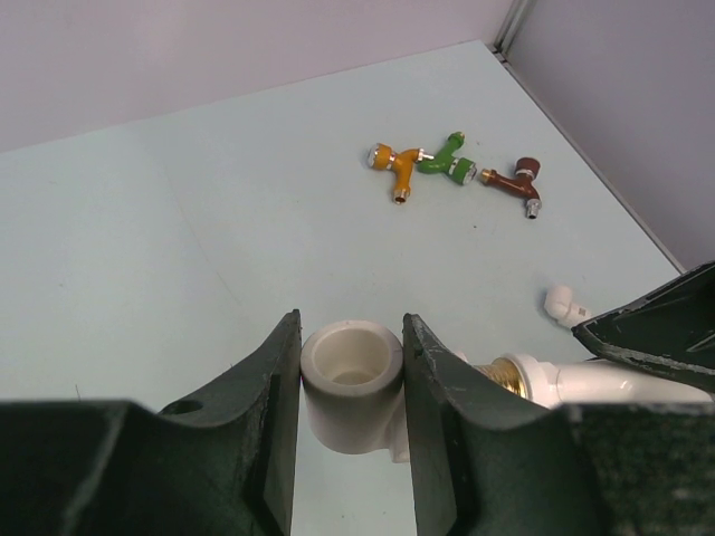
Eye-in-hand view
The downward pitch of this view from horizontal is 62 degrees.
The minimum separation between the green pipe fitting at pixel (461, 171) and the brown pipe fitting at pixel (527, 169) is 1.0 cm.
